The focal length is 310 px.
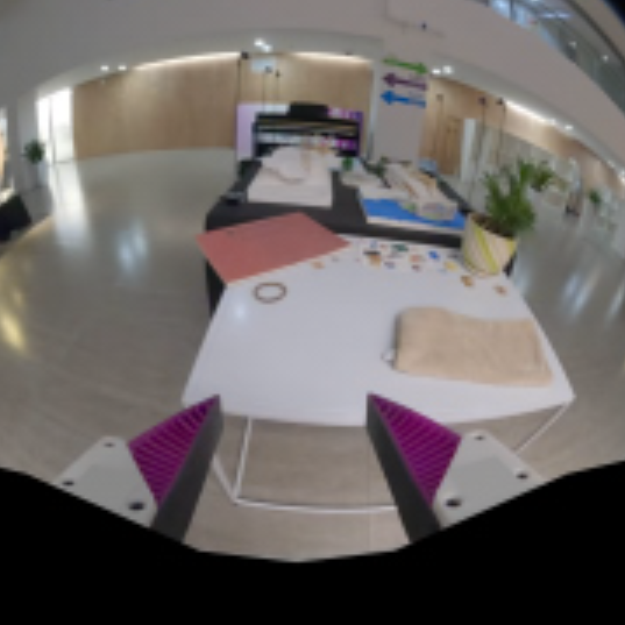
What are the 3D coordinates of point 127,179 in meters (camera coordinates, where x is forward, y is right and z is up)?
(3.564, -2.709, 1.896)

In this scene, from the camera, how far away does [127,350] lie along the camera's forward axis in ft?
4.660

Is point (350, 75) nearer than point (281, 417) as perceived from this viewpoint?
No

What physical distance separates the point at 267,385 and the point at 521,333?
1.864ft

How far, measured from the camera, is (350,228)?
1.016m

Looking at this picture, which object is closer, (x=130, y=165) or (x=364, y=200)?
(x=364, y=200)

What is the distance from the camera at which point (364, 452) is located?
3.930 ft

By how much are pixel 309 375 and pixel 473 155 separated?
20.203 ft

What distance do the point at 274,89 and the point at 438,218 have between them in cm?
495.4

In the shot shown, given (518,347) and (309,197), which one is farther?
(309,197)

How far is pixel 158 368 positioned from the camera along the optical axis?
1.379m

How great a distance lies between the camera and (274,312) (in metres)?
0.606

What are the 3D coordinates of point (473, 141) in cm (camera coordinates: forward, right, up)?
(459.4, 316.6, 318.9)

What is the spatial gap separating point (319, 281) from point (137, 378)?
1.133 meters

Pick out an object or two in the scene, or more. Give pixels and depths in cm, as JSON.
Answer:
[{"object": "white table", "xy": [343, 333], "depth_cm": 58.3}, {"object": "pink sheet", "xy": [267, 246], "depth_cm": 79.5}, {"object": "beige towel", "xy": [469, 343], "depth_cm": 55.9}, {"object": "potted plant", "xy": [511, 218], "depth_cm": 66.9}]

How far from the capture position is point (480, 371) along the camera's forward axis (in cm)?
52.2

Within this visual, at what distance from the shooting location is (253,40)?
2990 mm

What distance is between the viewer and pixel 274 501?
1.003 metres
